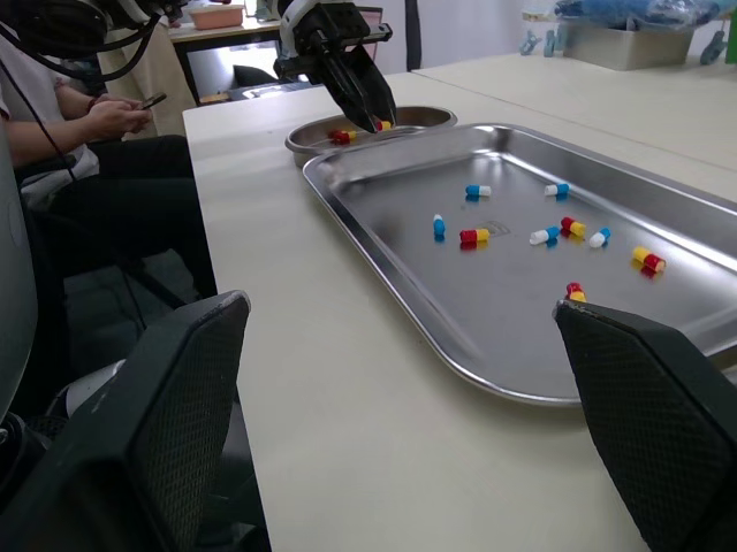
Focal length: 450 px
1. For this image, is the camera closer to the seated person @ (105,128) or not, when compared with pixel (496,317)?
No
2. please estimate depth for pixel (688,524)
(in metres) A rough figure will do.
~0.06 m
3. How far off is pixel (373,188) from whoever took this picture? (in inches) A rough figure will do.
~15 in
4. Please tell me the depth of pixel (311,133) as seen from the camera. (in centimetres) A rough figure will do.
~50 cm
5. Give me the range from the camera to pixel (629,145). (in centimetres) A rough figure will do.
~42 cm
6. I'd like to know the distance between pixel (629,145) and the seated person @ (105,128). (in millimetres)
~1078 mm
